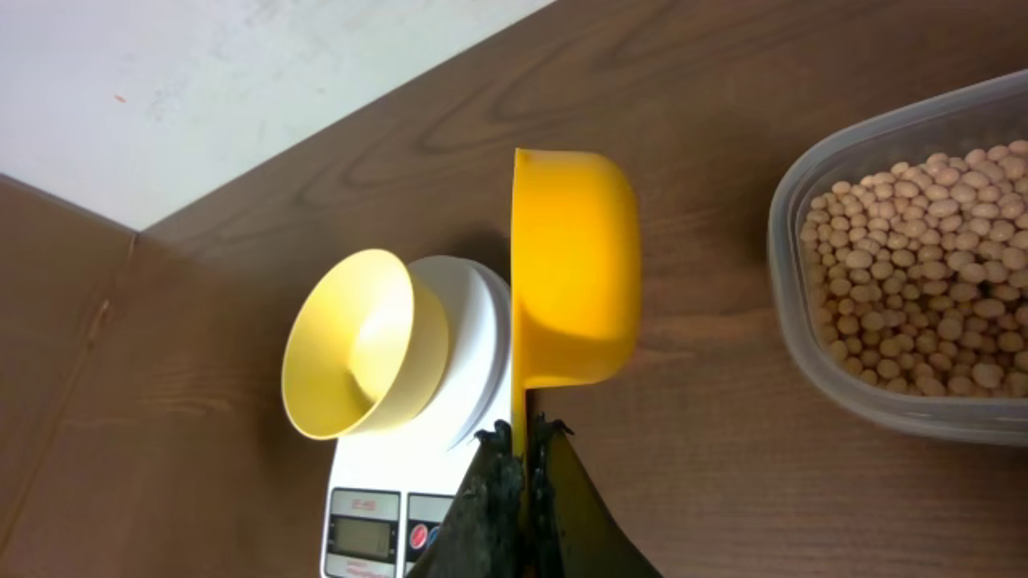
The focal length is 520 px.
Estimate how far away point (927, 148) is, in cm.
19.5
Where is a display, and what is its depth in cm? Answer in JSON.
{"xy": [362, 535], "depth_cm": 33.3}
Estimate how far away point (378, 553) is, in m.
0.321
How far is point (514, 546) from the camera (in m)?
0.061
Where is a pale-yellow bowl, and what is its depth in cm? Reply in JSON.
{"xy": [370, 337], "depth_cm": 36.5}
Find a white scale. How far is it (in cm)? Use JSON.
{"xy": [402, 466], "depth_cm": 33.0}
